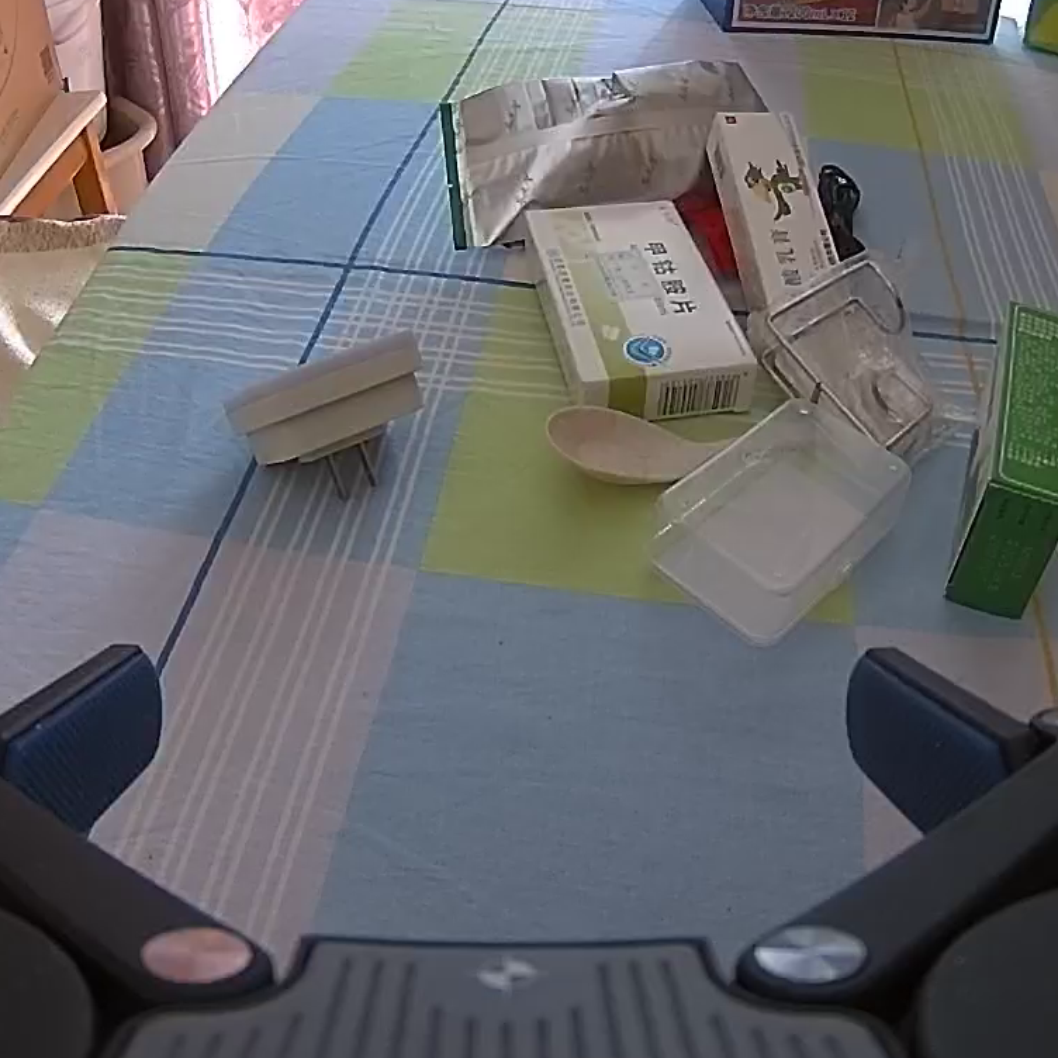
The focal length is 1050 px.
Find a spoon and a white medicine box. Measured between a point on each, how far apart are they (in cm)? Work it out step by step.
Spoon: pixel (609, 443), depth ~ 38.5 cm
White medicine box: pixel (638, 304), depth ~ 42.6 cm
Gap across the image ~ 5.7 cm
Depth gap = 42.6 - 38.5 = 4.1 cm
Total distance = sqrt(gap across the image**2 + depth gap**2) = sqrt(5.7**2 + 4.1**2) = 7.0 cm
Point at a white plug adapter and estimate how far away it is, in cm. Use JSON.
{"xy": [329, 401], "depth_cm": 34.7}
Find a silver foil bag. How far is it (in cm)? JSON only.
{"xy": [595, 137], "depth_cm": 48.8}
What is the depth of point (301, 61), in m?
0.661
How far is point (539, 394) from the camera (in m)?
0.423
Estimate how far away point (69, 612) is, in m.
0.332
